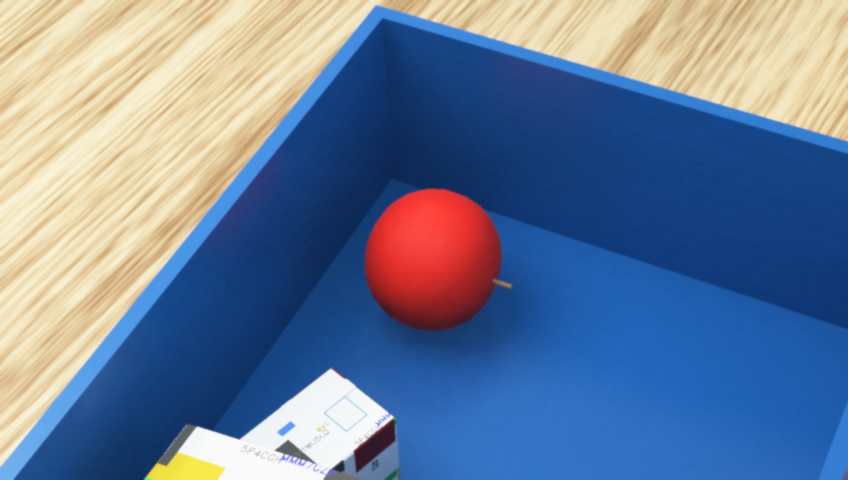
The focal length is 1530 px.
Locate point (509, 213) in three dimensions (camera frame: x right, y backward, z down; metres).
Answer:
(0.048, -0.849, -0.015)

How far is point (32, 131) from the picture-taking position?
91.6cm

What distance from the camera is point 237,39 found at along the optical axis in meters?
0.971

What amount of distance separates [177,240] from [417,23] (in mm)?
186

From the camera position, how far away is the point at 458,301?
755 millimetres

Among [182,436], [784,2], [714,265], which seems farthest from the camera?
[784,2]

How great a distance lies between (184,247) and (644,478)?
0.245 metres

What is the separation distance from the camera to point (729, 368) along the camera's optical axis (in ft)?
2.542

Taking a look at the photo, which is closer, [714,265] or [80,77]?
[714,265]

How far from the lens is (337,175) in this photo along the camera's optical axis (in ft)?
2.626

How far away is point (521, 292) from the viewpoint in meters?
0.813

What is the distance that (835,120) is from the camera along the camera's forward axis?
90.5cm

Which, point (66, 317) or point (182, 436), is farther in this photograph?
point (66, 317)

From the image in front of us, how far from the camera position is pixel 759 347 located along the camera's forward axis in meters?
0.784

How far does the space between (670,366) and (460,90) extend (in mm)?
180

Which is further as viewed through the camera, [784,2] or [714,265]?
[784,2]

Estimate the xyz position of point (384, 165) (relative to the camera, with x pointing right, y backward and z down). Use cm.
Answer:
(-2.2, -85.8, -4.2)

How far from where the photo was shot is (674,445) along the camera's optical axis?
743mm

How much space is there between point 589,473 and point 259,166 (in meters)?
0.215

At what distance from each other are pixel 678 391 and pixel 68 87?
0.426 meters

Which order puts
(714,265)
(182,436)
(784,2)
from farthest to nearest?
1. (784,2)
2. (714,265)
3. (182,436)

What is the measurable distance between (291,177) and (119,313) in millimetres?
138

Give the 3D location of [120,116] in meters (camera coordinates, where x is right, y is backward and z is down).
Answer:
(-0.184, -0.923, -0.075)
